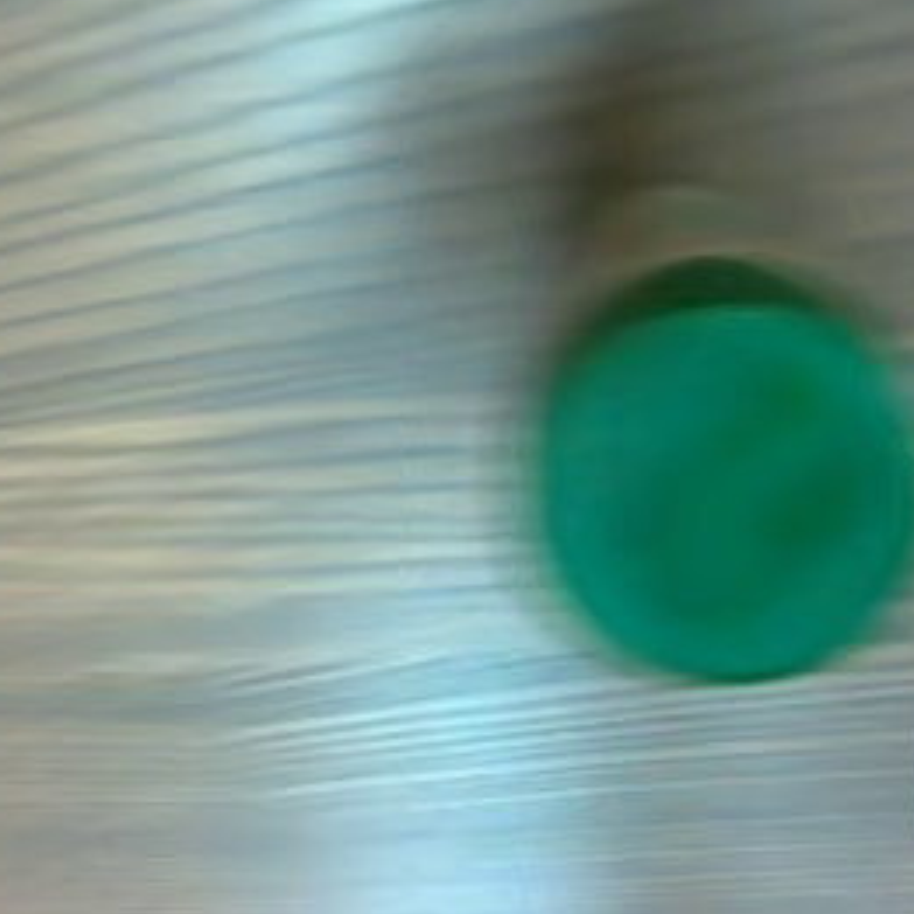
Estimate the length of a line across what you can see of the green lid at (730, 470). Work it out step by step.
Physical span ≈ 5.8 cm
Edges: (613, 638), (838, 317)
Span in pixels = √((838 - 613)² + (638 - 317)²) = 392 px
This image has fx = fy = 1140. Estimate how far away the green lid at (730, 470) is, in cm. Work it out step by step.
Depth = focal length · physical span / span in pixels = 1140 · 5.8 / 392 = 16.9 cm
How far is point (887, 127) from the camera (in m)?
0.232
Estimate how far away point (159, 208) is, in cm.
26.2
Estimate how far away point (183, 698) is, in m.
0.306
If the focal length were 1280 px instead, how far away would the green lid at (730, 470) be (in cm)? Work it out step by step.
Depth = focal length · physical span / span in pixels = 1280 · 5.8 / 392 = 18.9 cm
